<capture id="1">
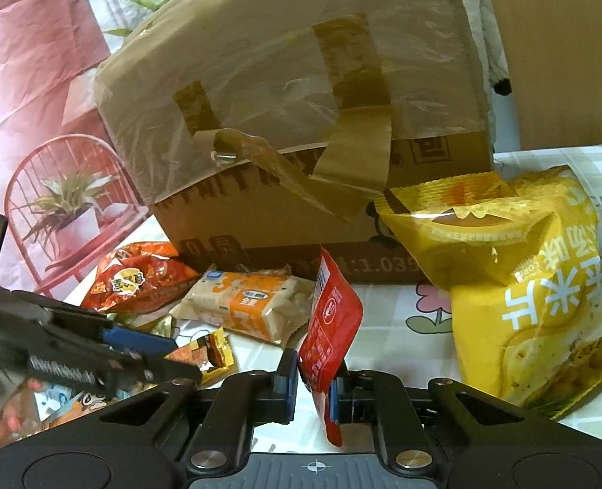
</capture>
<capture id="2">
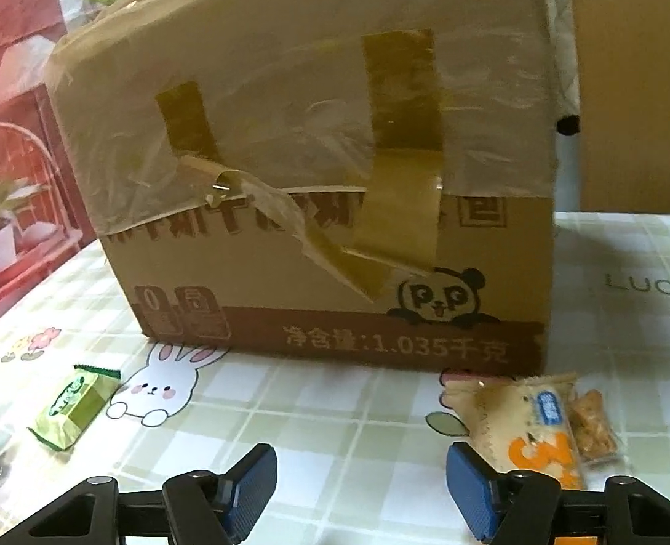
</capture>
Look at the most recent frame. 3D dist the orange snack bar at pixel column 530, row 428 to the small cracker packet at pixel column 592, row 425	3.5 cm
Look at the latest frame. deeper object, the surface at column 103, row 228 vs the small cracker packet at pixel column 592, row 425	the surface at column 103, row 228
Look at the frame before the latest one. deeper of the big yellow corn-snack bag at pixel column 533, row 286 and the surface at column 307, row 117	the surface at column 307, row 117
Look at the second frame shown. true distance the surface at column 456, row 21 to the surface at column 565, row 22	60.0 cm
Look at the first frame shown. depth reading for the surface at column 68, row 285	88.5 cm
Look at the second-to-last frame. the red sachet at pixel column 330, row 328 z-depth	10.9 cm
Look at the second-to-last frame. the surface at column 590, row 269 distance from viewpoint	9.7 cm
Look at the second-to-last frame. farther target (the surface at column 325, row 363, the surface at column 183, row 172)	the surface at column 183, row 172
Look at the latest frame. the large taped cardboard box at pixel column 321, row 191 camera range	21.0 cm
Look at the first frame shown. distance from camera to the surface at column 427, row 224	13.7 cm
